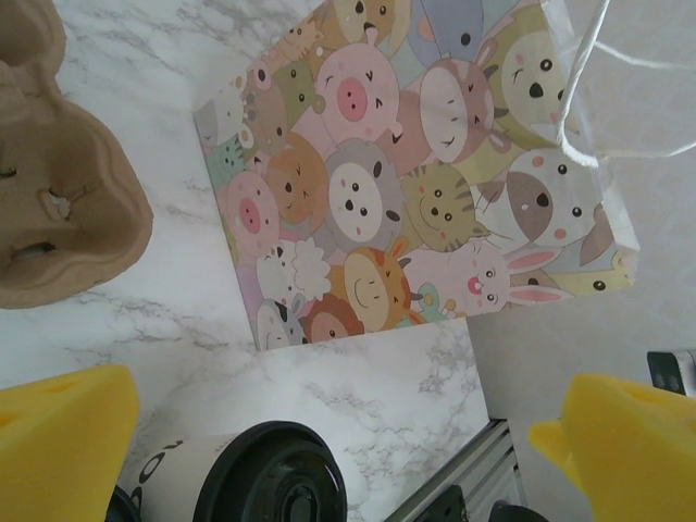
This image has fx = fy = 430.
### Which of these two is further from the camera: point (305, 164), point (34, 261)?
Point (305, 164) lies farther out.

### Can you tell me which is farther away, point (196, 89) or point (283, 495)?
My answer is point (196, 89).

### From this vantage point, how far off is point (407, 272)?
Looks like 26.0 cm.

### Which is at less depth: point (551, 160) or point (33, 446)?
Should be point (33, 446).

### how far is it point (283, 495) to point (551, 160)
20.2 cm or so.

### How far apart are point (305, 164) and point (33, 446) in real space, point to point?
roughly 24.7 cm

